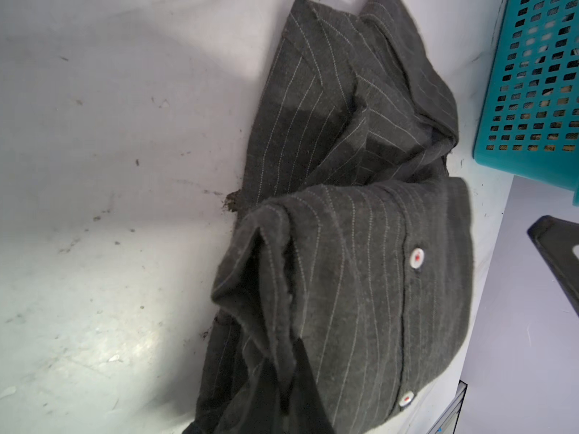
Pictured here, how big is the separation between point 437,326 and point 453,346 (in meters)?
0.04

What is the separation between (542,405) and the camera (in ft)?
1.72

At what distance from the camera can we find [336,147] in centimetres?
13.9

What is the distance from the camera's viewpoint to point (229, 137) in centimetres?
12.4

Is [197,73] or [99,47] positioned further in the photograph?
[197,73]

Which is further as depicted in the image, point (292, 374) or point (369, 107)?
point (369, 107)

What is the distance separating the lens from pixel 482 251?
1.516 ft

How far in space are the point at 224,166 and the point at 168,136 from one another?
29 mm

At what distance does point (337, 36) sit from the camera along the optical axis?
0.13m

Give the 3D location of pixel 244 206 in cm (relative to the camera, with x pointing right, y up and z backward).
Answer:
(-2.5, 0.5, -13.5)

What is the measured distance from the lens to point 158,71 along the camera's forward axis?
100 mm

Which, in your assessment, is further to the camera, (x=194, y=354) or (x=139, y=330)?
(x=194, y=354)

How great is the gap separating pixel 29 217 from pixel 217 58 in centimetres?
9.5

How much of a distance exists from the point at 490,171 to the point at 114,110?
49.2 cm

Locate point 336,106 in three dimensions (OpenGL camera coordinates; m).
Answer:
(0.027, 0.059, -0.140)

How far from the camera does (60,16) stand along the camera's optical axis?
0.08 m

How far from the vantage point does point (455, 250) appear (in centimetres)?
17.4
